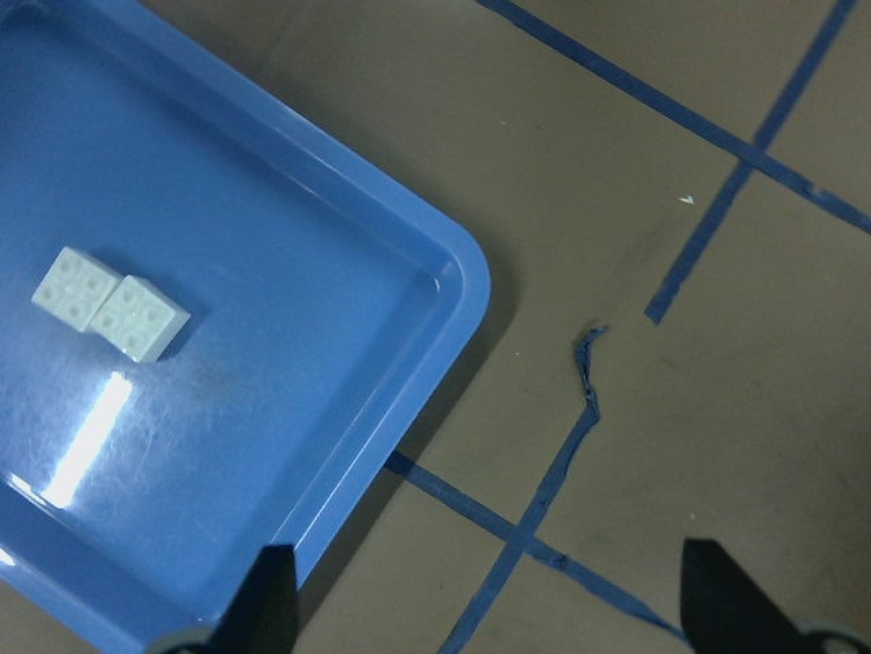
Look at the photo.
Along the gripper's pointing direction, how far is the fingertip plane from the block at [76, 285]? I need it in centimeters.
16.6 cm

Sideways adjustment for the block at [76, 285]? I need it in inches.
7.7 in to the left

